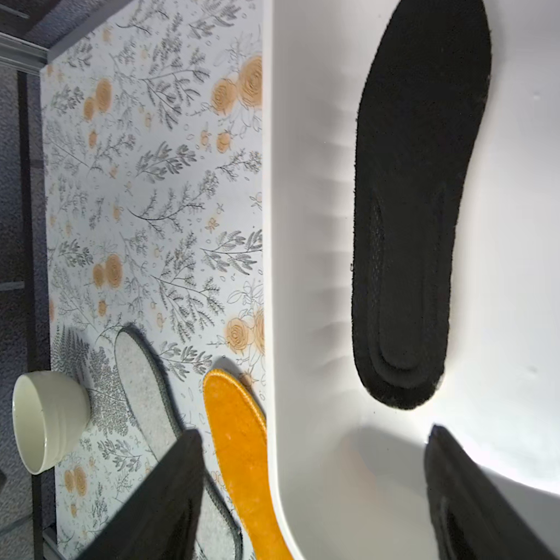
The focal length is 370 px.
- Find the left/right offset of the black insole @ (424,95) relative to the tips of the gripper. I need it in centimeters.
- For the black insole @ (424,95): 6.4cm right.
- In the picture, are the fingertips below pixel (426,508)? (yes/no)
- No.
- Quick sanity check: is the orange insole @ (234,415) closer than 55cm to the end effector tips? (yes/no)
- yes
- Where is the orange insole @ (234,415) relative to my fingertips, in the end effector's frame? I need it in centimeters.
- Go 6.8cm left, 18.3cm down and 15.9cm forward.
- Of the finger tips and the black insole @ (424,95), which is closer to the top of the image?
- The black insole @ (424,95) is closer to the top edge than the finger tips.
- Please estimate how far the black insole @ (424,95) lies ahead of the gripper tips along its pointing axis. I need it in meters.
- 0.162m from the fingertips.
